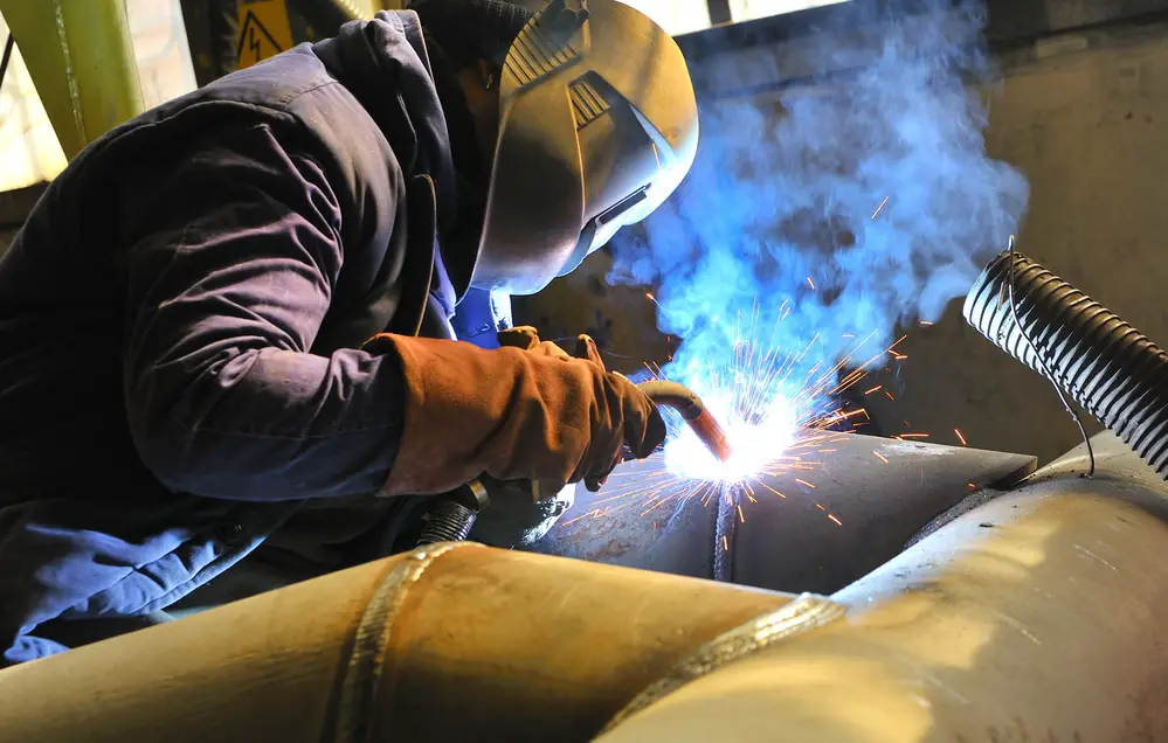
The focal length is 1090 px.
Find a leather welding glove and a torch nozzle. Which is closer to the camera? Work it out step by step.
Leather welding glove: pixel (510, 416), depth ≈ 102.9 cm
Torch nozzle: pixel (690, 414), depth ≈ 136.1 cm
Comparison: 102.9 < 136.1
Answer: leather welding glove
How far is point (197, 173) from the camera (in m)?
0.97
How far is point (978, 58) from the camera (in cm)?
203.0
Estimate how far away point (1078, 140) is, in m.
1.99
